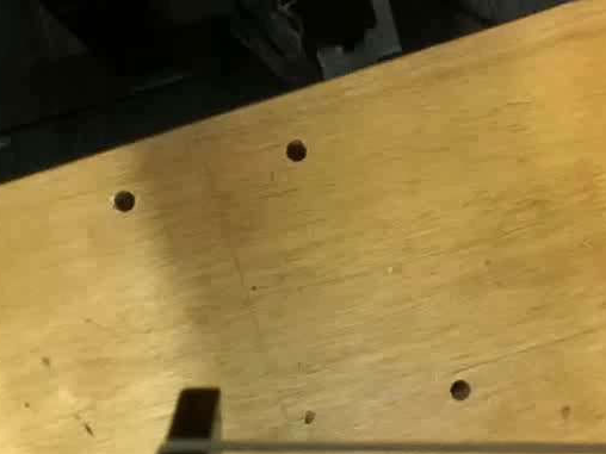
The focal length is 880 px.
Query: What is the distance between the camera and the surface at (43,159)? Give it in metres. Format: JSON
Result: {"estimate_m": 1.193}
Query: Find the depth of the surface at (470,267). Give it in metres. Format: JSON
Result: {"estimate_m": 0.389}
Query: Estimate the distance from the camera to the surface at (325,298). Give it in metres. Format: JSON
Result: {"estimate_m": 0.388}
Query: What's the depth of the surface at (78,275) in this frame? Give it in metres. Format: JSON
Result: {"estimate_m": 0.385}
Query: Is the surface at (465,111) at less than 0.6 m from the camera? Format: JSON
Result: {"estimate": true}
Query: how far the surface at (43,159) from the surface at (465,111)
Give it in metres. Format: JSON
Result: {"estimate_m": 0.911}
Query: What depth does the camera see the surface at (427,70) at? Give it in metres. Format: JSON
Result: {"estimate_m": 0.387}
